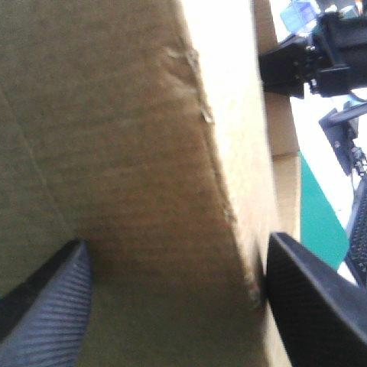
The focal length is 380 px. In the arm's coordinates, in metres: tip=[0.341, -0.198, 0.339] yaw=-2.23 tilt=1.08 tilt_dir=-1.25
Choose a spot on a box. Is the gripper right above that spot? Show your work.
Box: pixel (100, 137)
Where the gripper would land: (177, 263)
Gap right in the picture ≈ -0.040 m
Gap up in the picture ≈ 0.025 m
Picture right, in the arm's axes = (cos(yaw), sin(yaw)) = (cos(-2.23), sin(-2.23)) = (-0.612, -0.790)
Picture up, in the arm's axes = (-sin(yaw), cos(yaw)) = (0.790, -0.612)
Move = gap right × picture right + gap up × picture up = -0.040 × (-0.612, -0.790) + 0.025 × (0.790, -0.612) = (0.044, 0.016) m
New position = tip + move = (0.341, -0.198) + (0.044, 0.016) = (0.385, -0.182) m
Length of the move = √(0.044² + 0.016²) = 0.047 m
Lined up (within 0.02 m)? 0.047 ≥ 0.02, so no
